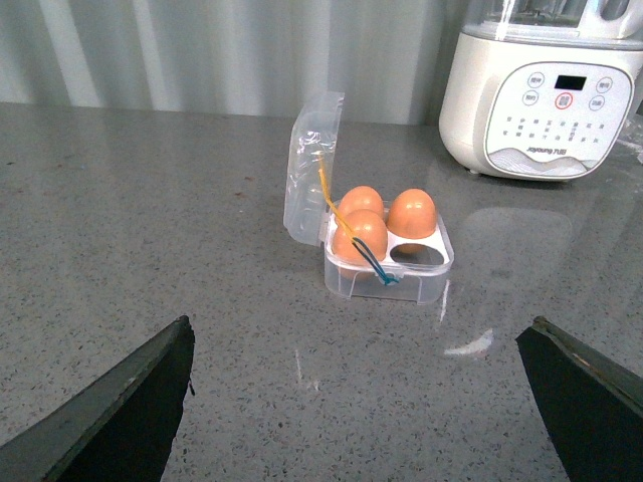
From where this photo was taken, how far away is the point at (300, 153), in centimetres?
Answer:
25.8 cm
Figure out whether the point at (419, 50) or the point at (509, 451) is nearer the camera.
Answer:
the point at (509, 451)
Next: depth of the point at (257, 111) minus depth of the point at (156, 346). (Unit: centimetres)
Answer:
66.3 cm
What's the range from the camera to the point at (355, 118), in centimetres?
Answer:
74.8 cm
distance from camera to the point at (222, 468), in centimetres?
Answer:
20.0 cm
